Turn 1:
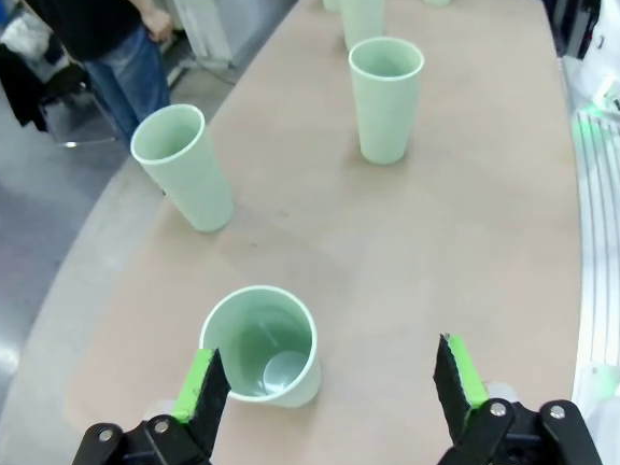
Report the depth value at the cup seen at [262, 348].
38.6 cm

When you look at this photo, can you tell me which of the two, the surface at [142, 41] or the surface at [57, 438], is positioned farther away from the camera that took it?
The surface at [57, 438]

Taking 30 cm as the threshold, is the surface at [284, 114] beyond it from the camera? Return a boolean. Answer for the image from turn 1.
True

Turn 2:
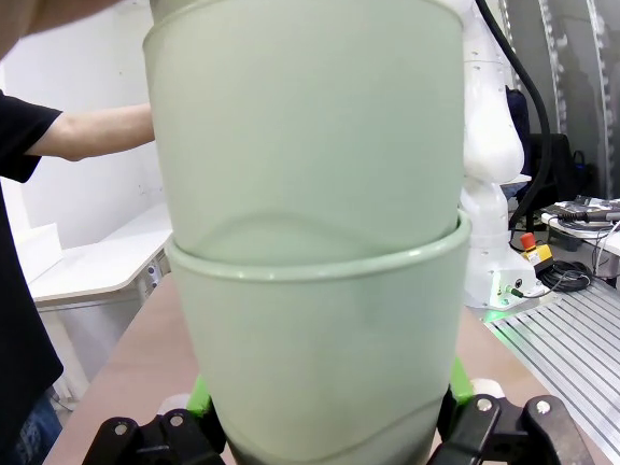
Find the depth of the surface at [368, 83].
6.5 cm

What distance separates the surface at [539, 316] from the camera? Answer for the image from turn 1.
40.7 cm

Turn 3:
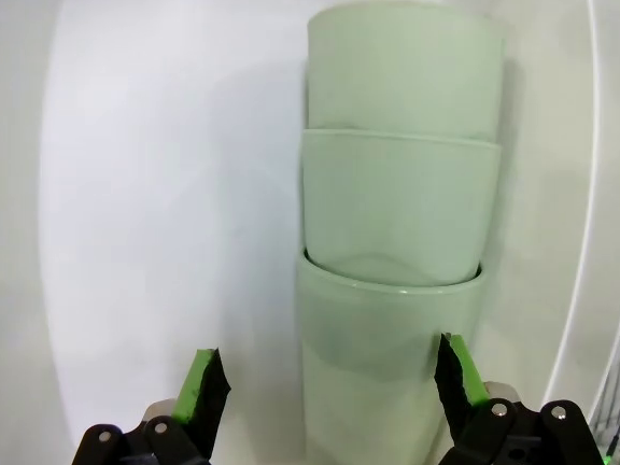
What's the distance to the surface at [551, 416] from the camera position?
8.0 cm

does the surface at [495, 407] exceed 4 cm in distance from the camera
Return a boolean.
True

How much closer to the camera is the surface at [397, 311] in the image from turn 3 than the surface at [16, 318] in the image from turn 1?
143.6 cm

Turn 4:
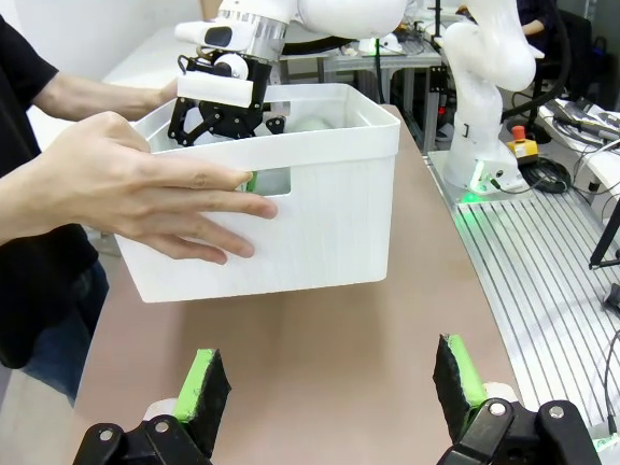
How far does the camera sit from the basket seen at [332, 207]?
34.1 cm

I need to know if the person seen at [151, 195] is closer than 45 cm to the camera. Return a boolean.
True

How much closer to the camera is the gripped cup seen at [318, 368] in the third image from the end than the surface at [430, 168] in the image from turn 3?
4.9 cm

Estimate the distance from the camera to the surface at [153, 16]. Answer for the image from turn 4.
298.1 cm

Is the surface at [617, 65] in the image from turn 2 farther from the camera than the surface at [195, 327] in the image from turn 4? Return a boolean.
True

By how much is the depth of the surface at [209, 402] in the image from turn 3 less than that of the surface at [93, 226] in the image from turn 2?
218.4 cm

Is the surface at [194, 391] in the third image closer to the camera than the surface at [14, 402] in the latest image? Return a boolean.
True

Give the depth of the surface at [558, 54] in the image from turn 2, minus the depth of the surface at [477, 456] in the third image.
273.6 cm

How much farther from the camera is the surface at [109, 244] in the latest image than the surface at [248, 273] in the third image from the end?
201.8 cm

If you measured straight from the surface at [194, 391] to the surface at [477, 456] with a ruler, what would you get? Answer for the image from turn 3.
8.1 cm

